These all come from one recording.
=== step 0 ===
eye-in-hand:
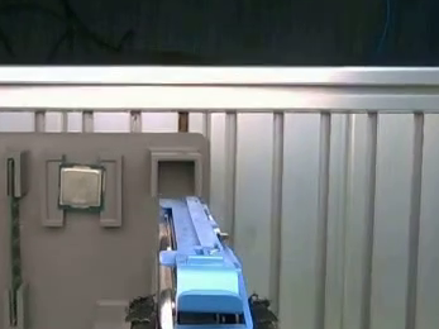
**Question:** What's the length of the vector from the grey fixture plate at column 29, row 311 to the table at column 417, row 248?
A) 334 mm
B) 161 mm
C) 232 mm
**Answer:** A)

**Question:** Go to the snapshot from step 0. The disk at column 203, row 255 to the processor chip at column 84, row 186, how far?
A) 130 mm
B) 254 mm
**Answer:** B)

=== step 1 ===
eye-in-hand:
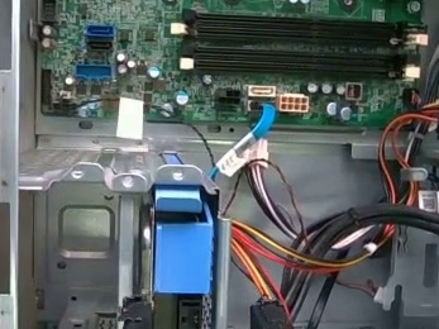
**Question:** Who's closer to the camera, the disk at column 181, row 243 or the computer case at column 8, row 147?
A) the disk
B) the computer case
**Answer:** B)

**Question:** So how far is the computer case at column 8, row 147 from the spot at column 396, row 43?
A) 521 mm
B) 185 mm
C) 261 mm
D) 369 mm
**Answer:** C)

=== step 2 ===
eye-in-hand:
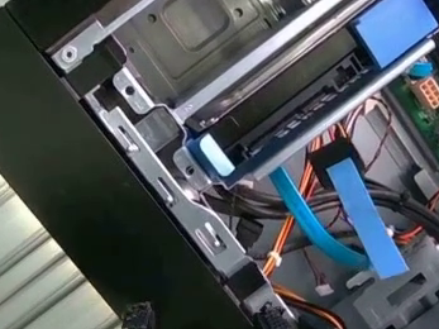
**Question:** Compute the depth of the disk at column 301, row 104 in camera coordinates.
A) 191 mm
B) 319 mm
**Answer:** A)

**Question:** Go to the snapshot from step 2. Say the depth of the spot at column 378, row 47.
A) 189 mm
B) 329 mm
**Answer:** A)

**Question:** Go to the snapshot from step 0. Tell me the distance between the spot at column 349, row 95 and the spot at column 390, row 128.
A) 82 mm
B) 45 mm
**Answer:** B)

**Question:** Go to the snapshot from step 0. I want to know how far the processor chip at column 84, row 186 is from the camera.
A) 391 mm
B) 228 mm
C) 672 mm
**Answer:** A)

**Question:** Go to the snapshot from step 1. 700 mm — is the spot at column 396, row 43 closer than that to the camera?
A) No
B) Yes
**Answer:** B)

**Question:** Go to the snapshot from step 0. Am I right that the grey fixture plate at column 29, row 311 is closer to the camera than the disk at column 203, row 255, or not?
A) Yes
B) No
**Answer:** B)

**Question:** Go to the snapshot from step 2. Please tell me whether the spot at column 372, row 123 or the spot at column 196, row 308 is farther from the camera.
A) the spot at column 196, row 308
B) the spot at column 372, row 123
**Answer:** B)

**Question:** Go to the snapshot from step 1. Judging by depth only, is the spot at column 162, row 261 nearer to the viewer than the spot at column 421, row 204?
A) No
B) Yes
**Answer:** B)

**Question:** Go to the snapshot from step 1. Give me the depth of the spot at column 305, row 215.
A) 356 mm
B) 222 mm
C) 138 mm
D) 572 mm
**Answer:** A)

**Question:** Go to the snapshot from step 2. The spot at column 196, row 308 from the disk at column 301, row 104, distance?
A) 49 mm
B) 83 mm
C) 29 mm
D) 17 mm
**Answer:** B)

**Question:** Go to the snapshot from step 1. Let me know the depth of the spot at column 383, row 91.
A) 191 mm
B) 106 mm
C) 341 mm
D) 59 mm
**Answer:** C)

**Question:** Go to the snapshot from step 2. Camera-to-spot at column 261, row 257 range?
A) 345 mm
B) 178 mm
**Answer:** A)

